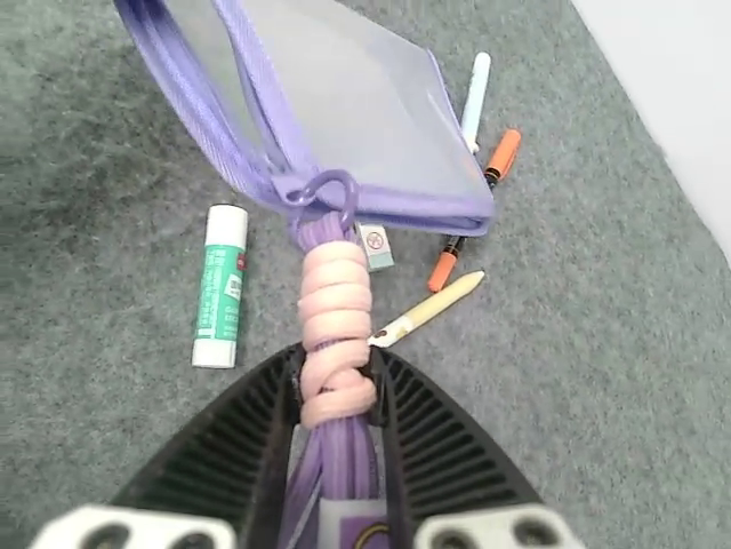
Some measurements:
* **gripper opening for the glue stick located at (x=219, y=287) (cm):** 2
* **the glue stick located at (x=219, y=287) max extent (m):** 0.08
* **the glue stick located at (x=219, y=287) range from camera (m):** 0.25
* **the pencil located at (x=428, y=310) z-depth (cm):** 31
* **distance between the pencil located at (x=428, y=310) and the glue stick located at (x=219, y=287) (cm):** 12
